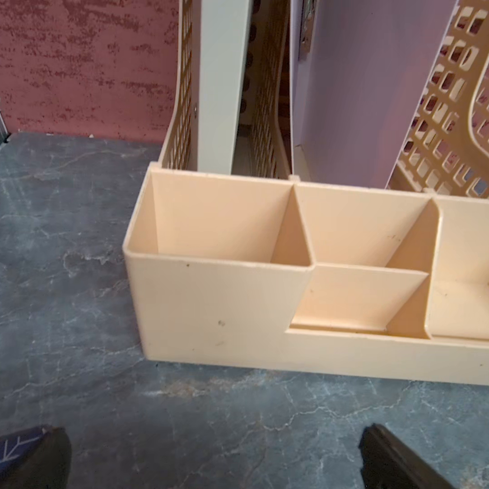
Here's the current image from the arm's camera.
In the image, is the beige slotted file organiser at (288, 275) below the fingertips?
no
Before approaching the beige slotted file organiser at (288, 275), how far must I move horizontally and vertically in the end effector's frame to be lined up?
right 3.2 cm and up 2.5 cm
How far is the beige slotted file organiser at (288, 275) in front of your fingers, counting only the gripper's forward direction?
5.5 cm
